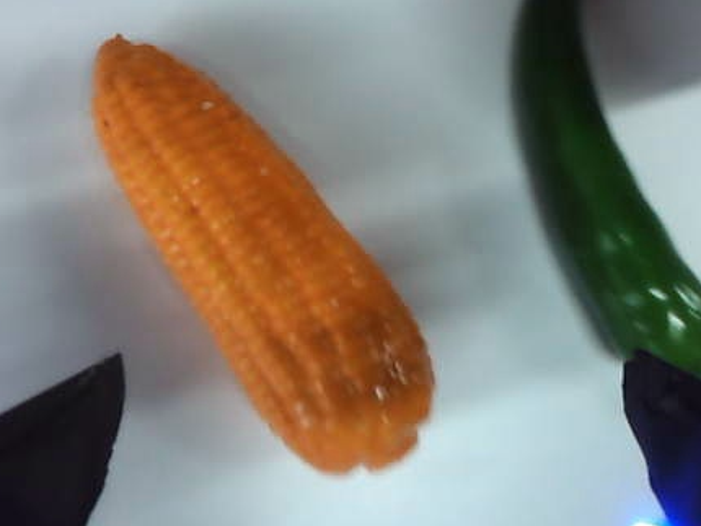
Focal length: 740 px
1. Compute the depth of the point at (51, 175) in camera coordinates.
23.0 cm
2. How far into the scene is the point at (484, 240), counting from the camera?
25.0 cm
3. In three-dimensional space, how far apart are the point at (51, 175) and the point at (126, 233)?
2.9 cm
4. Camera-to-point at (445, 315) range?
24.6 cm
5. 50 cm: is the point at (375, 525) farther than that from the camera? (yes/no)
no
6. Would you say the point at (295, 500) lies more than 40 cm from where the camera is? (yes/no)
no
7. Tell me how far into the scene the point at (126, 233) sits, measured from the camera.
23.0 cm
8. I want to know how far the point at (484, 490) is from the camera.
24.2 cm
